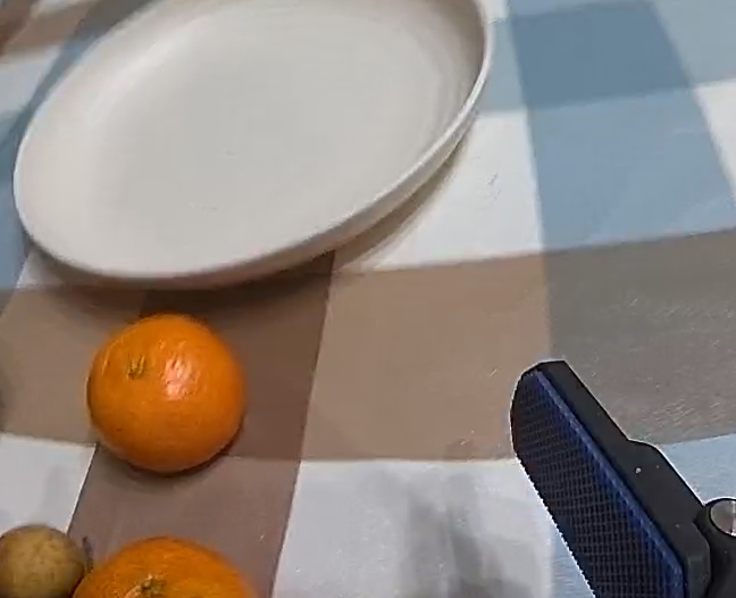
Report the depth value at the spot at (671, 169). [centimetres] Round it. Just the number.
21
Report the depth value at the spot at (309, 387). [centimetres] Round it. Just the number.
20
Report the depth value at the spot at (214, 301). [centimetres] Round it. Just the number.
23
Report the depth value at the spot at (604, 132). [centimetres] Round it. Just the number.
23
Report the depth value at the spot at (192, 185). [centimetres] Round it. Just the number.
26
